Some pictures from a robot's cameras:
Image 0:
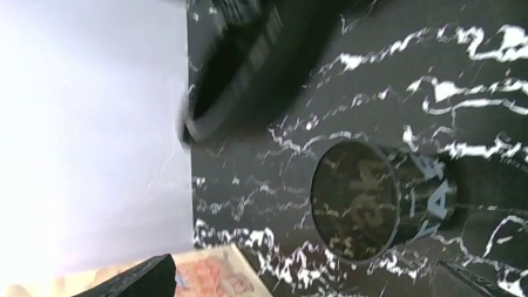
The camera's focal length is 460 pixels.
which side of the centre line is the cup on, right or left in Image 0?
Right.
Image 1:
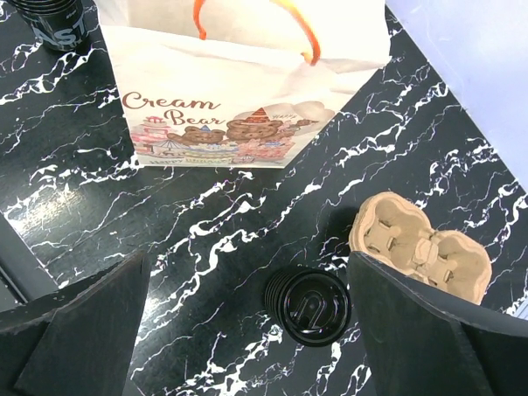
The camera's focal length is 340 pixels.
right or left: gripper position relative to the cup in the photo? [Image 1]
Right.
